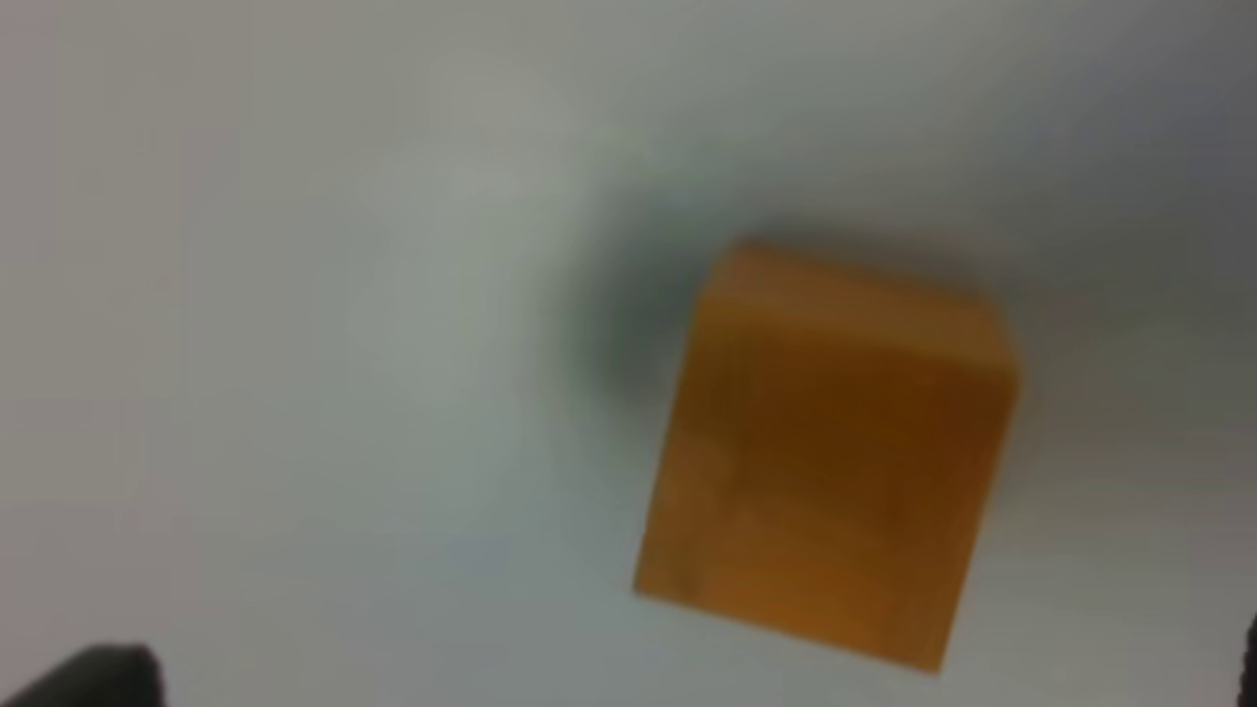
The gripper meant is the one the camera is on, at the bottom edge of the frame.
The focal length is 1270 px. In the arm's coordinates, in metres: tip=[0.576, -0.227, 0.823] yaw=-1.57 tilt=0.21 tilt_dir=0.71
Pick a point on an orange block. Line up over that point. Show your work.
Orange block: pixel (849, 394)
Where the gripper would land: (720, 556)
Gap right in the picture ~ 0.015 m
Gap up in the picture ~ 0.021 m
Picture right, in the arm's axes = (cos(yaw), sin(yaw)) = (cos(-1.57), sin(-1.57)) = (0.001, -1.000)
Picture up, in the arm's axes = (-sin(yaw), cos(yaw)) = (1.000, 0.001)
Move = gap right * picture right + gap up * picture up = 0.015 * (0.001, -1.000) + 0.021 * (1.000, 0.001) = (0.021, -0.015) m
Target = tip + move = (0.576, -0.227) + (0.021, -0.015) = (0.597, -0.242) m
Length of the move = sqrt(0.021**2 + (-0.015)**2) = 0.026 m
Lined up before moving (within 0.02 m)? 0.026 >= 0.02, so no
